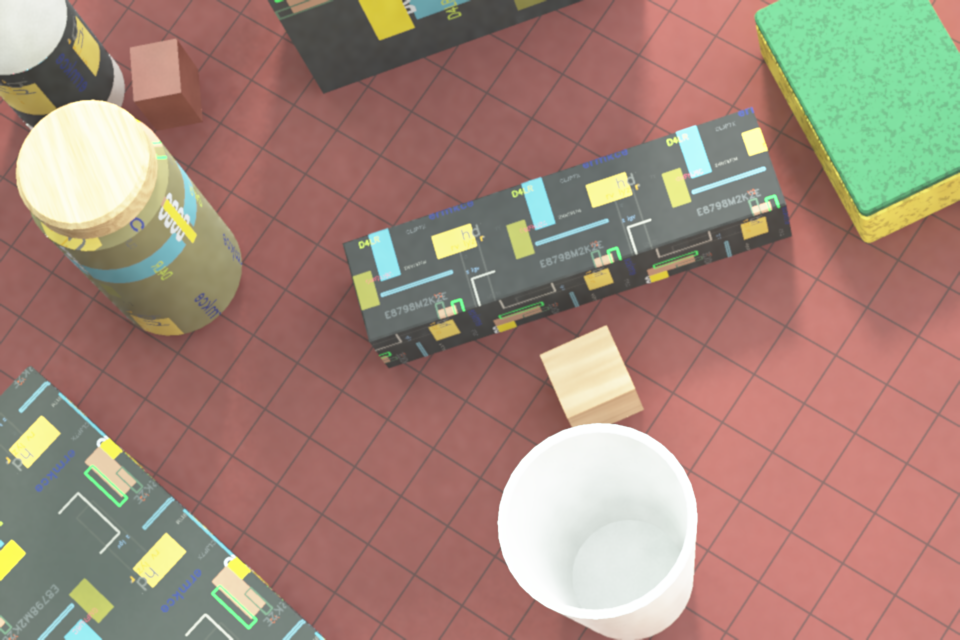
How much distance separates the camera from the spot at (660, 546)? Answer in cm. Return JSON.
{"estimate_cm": 101.3}

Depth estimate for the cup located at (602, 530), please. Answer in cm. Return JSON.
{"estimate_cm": 102.0}

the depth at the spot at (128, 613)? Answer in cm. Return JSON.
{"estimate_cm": 101.8}

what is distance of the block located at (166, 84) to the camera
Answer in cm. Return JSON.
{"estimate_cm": 109.3}

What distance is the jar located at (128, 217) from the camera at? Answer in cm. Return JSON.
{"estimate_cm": 97.3}

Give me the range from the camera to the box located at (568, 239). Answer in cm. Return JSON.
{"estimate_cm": 102.8}

